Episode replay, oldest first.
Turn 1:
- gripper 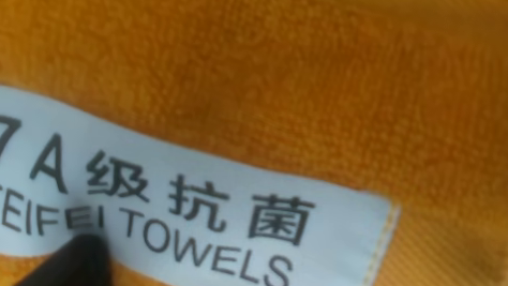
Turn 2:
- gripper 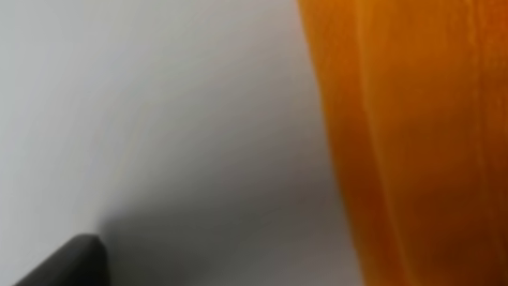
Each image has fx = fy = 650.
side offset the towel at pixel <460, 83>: 2.5 cm right
